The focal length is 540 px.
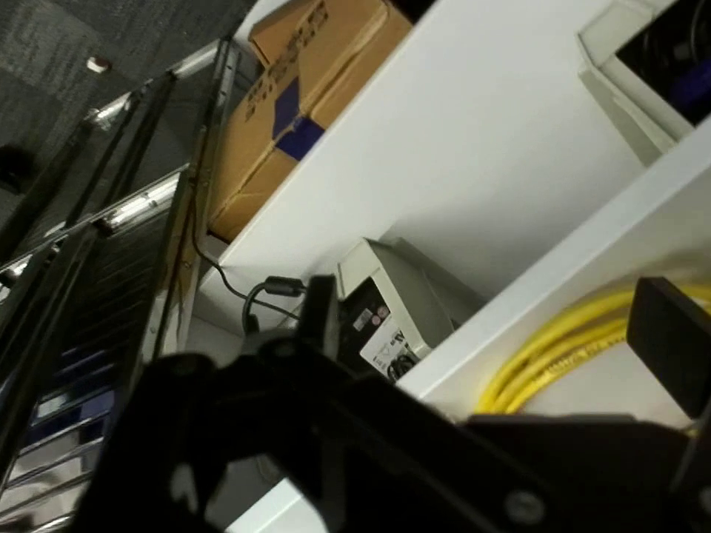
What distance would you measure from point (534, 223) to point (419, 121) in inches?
6.71

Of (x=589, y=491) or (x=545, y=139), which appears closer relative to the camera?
(x=589, y=491)

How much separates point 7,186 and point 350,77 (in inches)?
48.68

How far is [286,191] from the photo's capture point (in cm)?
52.2

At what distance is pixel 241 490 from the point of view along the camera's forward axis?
486 mm

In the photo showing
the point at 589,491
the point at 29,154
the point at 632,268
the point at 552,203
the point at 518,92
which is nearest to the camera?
the point at 589,491

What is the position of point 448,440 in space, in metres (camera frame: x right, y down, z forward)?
(0.014, 0.026, 0.079)

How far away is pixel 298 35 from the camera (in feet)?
2.60

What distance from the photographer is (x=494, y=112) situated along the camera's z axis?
49.0cm

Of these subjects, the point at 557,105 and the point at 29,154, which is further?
the point at 29,154

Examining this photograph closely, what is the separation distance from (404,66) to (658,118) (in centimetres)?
20.9

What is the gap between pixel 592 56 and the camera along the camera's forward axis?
394 mm

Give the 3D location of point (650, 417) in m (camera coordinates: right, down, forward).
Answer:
(0.139, 0.071, 0.248)

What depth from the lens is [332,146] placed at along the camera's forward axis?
1.638ft

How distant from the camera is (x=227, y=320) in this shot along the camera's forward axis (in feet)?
1.91

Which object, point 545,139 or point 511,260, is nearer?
point 545,139

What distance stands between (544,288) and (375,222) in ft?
1.16

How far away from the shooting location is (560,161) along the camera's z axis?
0.52 m

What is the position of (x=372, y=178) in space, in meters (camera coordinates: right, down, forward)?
(0.016, -0.085, 0.521)

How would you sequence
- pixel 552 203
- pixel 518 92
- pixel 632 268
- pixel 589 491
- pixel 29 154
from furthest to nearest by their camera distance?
pixel 29 154 > pixel 552 203 > pixel 518 92 > pixel 632 268 > pixel 589 491

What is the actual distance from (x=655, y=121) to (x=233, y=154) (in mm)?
534

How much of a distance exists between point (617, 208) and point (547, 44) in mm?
318

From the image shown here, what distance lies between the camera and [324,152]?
19.75 inches
